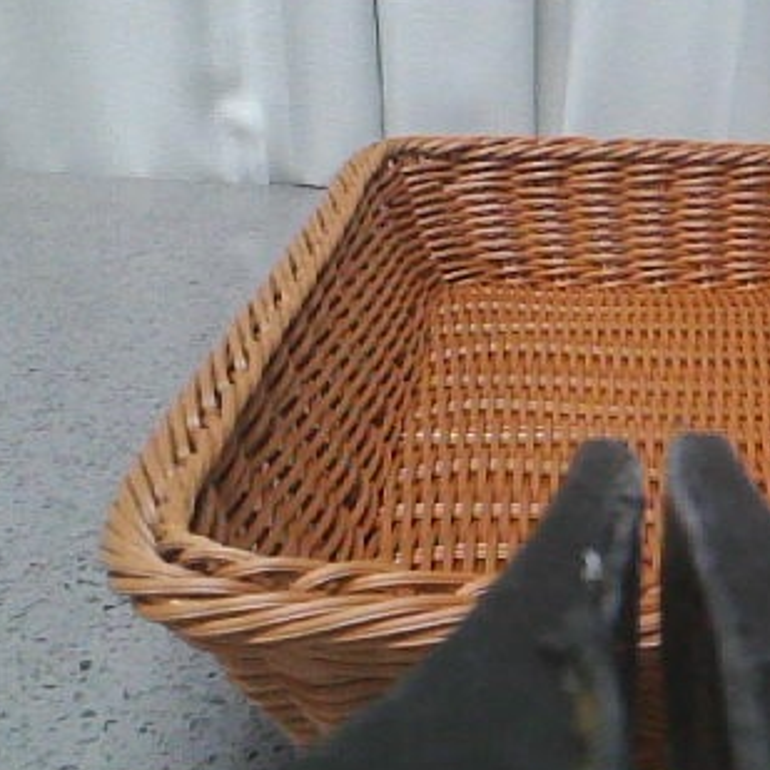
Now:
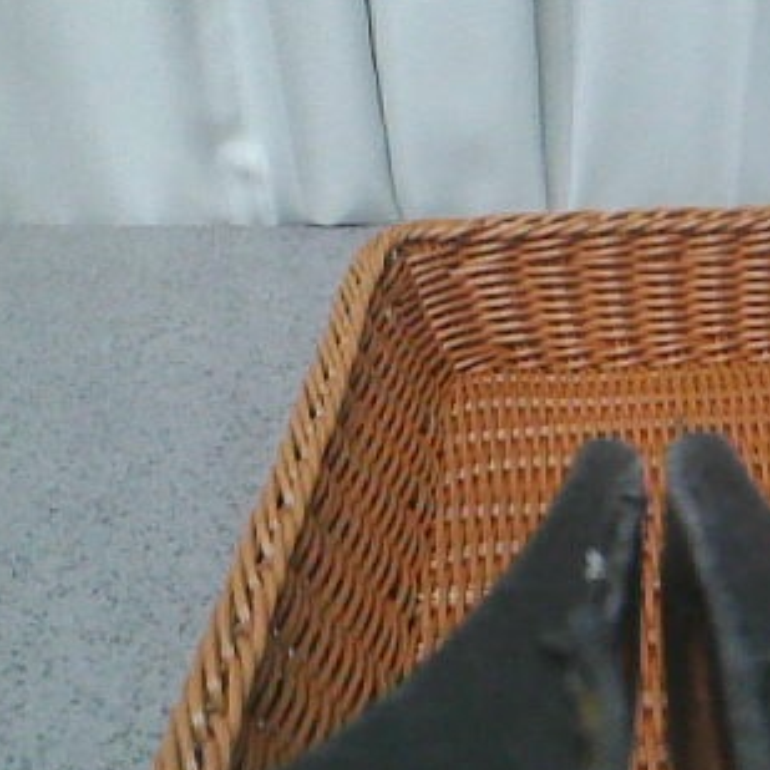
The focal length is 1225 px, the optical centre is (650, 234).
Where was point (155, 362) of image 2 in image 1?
[141, 272]
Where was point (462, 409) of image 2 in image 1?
[448, 309]
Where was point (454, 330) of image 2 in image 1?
[444, 241]
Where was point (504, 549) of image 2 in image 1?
[488, 406]
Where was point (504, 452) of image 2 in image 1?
[490, 340]
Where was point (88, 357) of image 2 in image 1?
[73, 265]
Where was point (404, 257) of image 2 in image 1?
[398, 166]
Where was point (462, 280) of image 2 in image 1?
[454, 195]
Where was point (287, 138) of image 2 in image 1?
[285, 93]
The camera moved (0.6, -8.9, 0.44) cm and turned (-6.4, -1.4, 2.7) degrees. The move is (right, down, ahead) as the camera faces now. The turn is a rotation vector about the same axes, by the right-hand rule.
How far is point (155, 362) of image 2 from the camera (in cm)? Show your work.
Same point in image 1: (141, 272)
Lens distortion: small
With the camera's turn undone = (141, 272) rotated by (6.4, 1.4, -2.7) degrees = (174, 158)
Disparity in y = 158 - 362 = -204 px
Pixels from centre = 158 - 234 = -76 px
Depth = (focal length * move down - pixels from centre * move ahead) / disparity = (1225 * (-8.9) - (-76) * 0.44) / (-204) = (-10902.5 - (-33.44)) / (-204) = -10869.06 / (-204) = 53.3 cm
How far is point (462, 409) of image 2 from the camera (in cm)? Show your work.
Same point in image 1: (448, 309)
Lens distortion: small
With the camera's turn undone = (448, 309) rotated by (6.4, 1.4, -2.7) degrees = (479, 181)
Disparity in y = 181 - 409 = -228 px
Pixels from centre = 181 - 234 = -53 px
Depth = (focal length * move down - pixels from centre * move ahead) / disparity = (1225 * (-8.9) - (-53) * 0.44) / (-228) = (-10902.5 - (-23.32)) / (-228) = -10879.18 / (-228) = 47.7 cm
